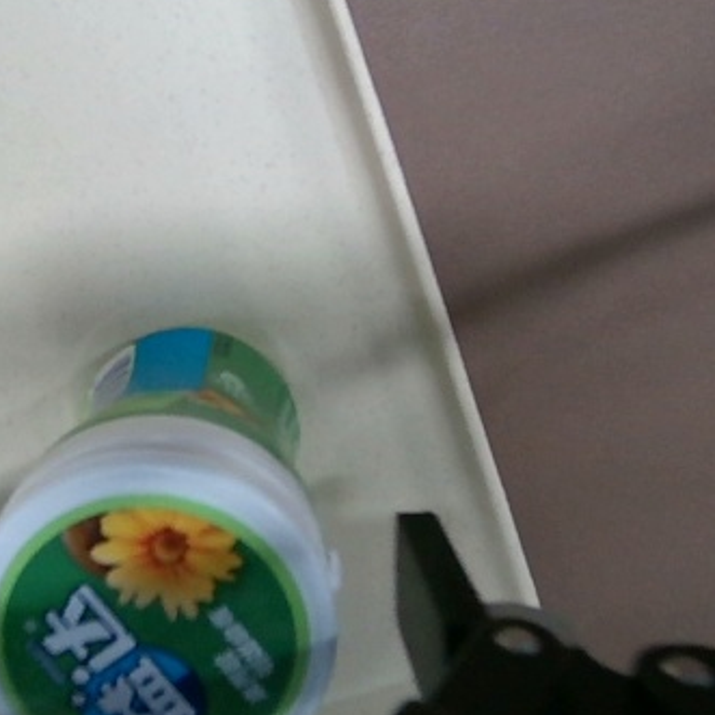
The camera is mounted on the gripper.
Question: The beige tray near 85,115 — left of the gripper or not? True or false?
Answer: true

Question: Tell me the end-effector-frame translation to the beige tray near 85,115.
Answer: left 2.6 cm; up 7.8 cm; forward 4.3 cm

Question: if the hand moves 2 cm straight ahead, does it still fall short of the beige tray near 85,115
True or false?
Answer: true

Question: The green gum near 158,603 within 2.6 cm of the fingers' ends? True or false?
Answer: false

